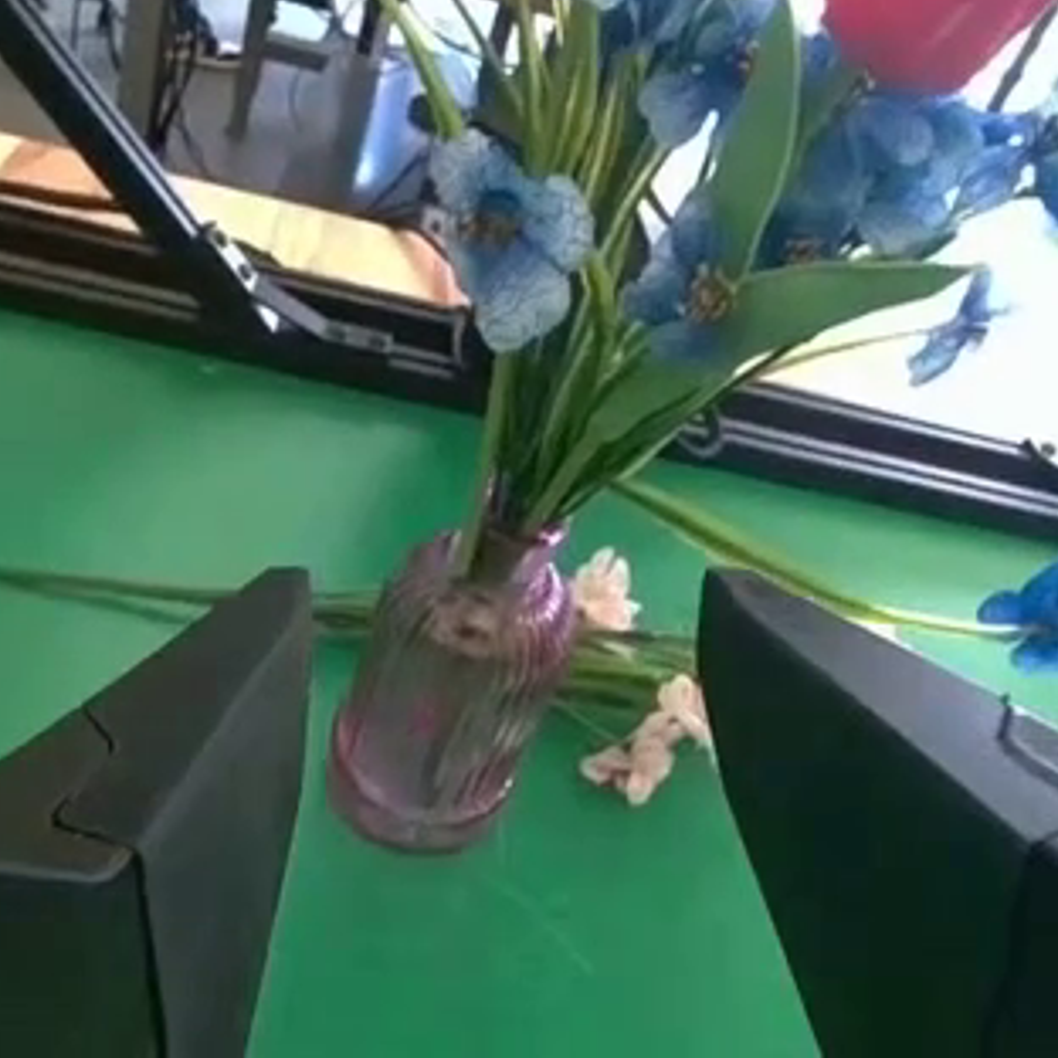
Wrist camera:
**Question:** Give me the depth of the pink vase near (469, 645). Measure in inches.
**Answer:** 12.2 inches

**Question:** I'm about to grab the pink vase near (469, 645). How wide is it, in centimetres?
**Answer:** 5.7 centimetres

